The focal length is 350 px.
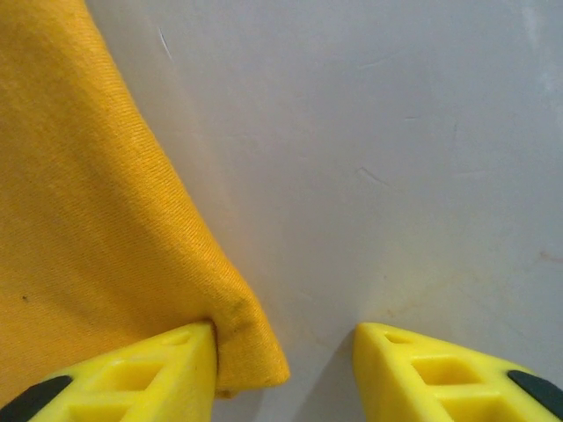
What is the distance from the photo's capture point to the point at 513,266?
0.246 feet

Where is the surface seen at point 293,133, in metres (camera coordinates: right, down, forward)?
(0.002, -0.017, 0.076)

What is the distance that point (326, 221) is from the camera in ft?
0.263

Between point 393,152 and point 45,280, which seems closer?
point 393,152

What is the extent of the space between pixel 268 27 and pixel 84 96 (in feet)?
0.141

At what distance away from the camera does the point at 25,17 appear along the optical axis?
0.236 ft

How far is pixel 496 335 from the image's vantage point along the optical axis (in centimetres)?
8.0

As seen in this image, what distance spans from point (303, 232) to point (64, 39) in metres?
0.067

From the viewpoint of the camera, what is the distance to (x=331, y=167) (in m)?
0.076

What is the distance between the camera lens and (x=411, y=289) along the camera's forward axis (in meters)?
0.081

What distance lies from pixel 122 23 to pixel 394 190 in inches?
2.76

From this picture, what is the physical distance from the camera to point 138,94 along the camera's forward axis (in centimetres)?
8.0

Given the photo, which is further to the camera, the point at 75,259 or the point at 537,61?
the point at 75,259

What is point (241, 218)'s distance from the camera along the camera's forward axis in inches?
3.31

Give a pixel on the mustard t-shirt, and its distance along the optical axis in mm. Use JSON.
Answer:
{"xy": [96, 220], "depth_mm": 86}

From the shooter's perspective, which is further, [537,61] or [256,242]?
[256,242]

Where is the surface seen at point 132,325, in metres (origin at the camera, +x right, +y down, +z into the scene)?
(-0.042, 0.032, 0.095)

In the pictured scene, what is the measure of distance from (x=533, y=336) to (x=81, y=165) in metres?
0.113
